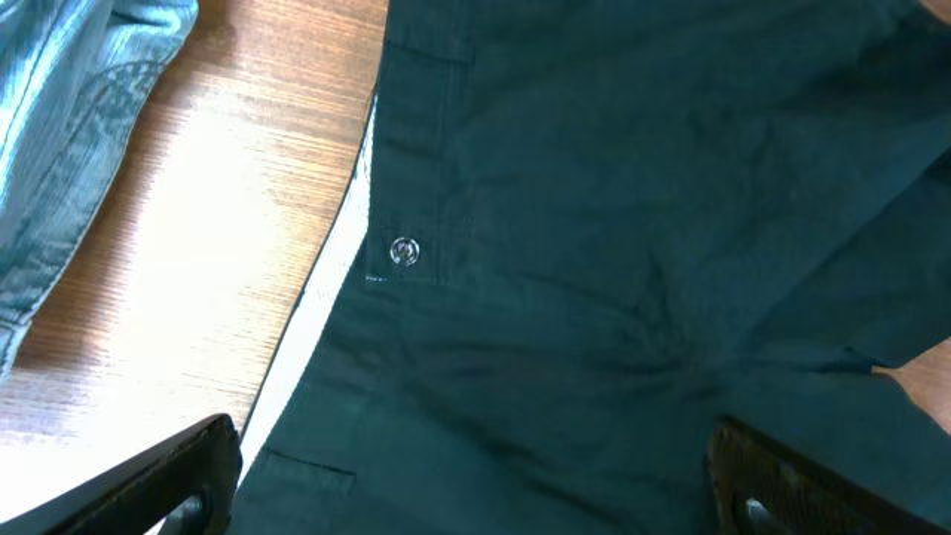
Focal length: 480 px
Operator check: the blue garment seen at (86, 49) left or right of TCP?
For the blue garment seen at (86, 49), it's left.

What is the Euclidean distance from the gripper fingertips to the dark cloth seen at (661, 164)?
244 millimeters away.

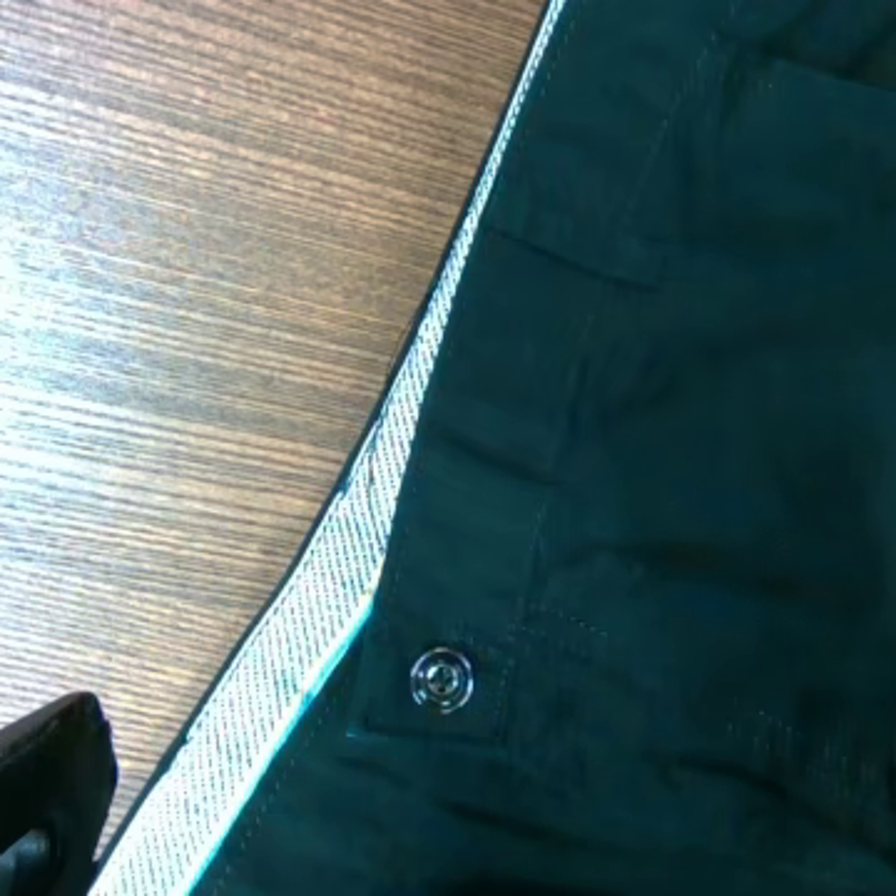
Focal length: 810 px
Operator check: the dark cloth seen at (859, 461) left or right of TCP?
For the dark cloth seen at (859, 461), it's right.

